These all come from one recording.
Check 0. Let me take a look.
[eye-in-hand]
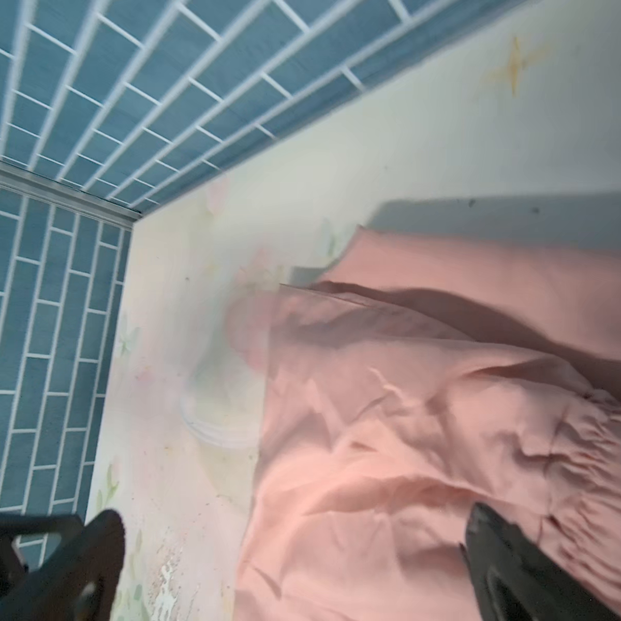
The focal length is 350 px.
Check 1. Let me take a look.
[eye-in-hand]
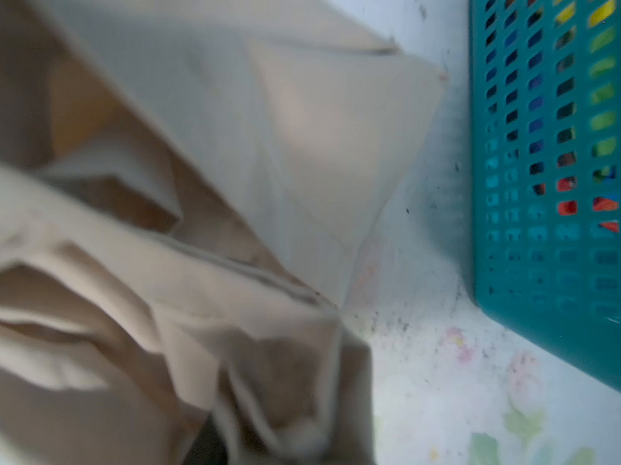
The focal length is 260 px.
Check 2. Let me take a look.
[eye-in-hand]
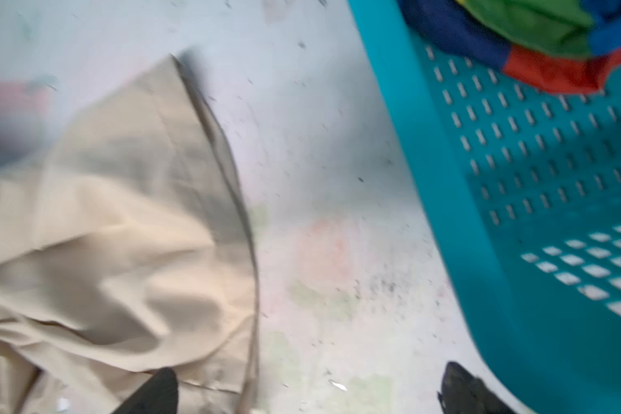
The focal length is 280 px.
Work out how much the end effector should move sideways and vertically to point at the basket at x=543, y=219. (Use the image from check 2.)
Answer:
0.138m to the right and 0.017m up in the gripper's own frame.
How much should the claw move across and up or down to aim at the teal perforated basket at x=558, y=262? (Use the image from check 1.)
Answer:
Go 0.141m to the right and 0.021m up.
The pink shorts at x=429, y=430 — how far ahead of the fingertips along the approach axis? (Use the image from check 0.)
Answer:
0.065m from the fingertips.
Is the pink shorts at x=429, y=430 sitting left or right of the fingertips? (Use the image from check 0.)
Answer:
I'd say right.
